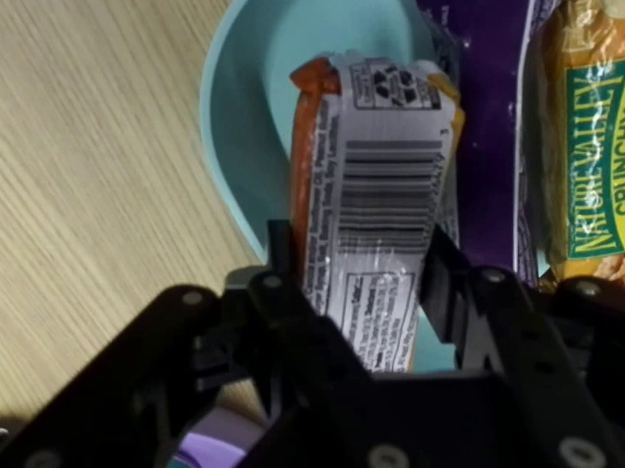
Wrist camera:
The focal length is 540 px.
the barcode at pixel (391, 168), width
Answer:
~24 mm
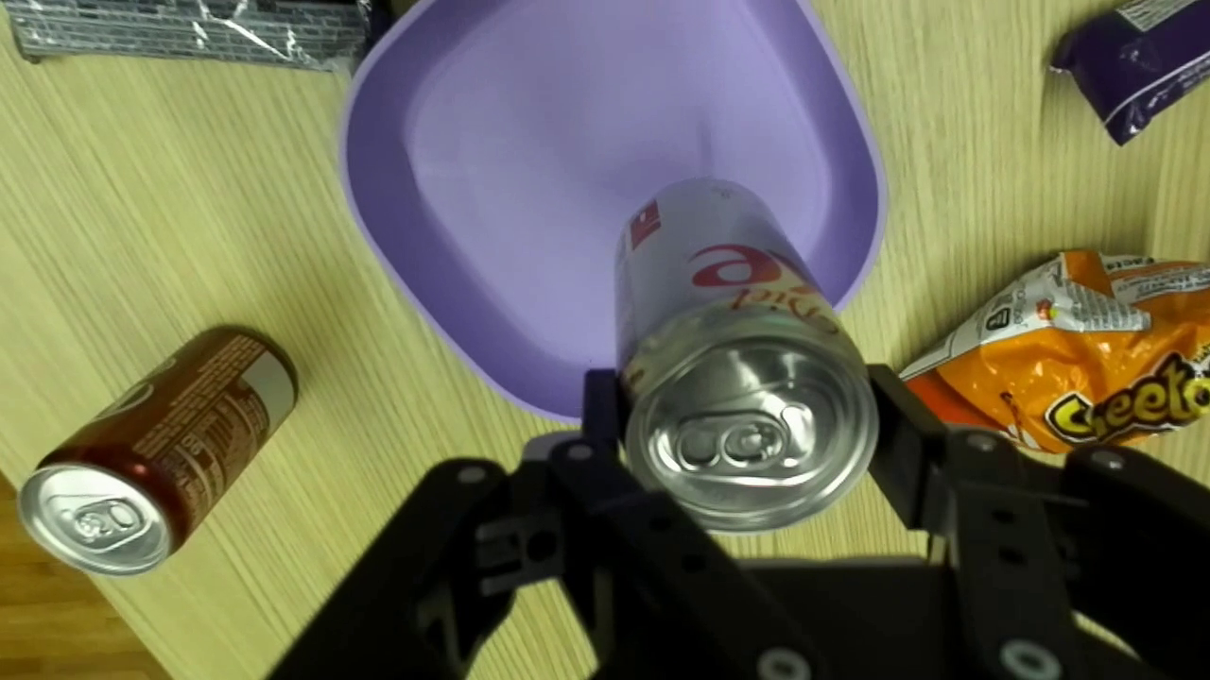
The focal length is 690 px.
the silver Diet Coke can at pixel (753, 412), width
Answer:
~52 mm
